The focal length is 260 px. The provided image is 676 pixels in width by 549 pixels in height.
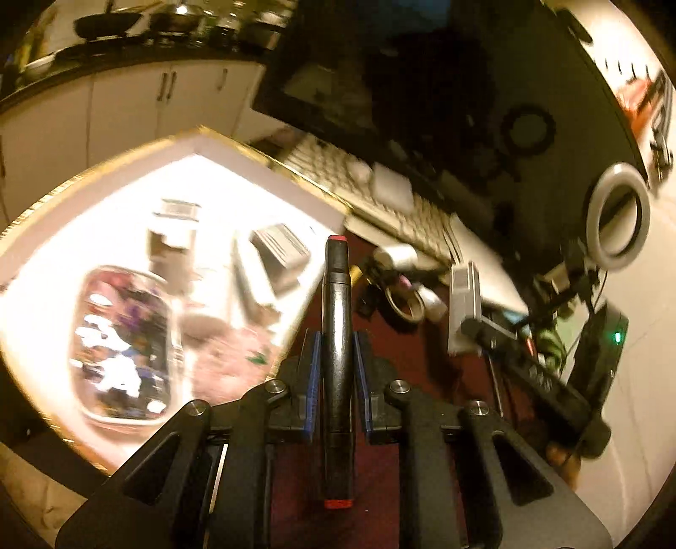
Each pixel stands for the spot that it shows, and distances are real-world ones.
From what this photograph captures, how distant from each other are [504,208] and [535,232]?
0.322 ft

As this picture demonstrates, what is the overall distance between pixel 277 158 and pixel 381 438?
1.179 feet

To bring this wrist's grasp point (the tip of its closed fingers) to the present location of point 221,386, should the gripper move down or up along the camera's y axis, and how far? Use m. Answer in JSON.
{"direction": "down", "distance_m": 0.023}

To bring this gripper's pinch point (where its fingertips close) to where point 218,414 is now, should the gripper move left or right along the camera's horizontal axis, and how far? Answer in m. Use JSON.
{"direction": "left", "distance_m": 0.037}

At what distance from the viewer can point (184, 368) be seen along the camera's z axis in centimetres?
12.1

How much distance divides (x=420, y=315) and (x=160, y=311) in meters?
0.24

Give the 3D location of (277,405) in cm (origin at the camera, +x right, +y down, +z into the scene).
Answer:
(-1.8, 4.1, 7.4)

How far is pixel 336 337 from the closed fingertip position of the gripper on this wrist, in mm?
17

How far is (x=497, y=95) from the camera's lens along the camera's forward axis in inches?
10.32

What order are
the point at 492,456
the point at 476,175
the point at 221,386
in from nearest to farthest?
1. the point at 492,456
2. the point at 221,386
3. the point at 476,175

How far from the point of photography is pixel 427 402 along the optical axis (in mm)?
69

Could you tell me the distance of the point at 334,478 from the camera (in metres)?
0.08

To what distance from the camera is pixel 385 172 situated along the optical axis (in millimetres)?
380

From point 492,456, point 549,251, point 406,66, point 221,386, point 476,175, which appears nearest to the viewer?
point 492,456

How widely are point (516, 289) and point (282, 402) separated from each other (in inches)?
19.33

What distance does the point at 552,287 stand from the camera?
13.94 inches

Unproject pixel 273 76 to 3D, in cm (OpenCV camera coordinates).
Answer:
(-9.5, -30.7, 30.5)

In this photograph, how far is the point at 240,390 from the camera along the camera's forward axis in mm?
120

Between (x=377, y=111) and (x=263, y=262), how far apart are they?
29.5 cm

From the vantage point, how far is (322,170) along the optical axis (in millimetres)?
340

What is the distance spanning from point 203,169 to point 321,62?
8.95 inches

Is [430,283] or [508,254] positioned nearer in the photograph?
[430,283]

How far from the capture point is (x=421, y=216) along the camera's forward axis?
0.39 meters

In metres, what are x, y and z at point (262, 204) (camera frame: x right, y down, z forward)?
(-0.083, -0.083, 0.282)

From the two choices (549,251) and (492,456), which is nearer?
(492,456)

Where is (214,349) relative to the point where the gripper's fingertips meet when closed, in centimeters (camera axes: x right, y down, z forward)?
(-6.8, 0.6, 0.2)

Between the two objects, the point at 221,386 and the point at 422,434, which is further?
the point at 221,386
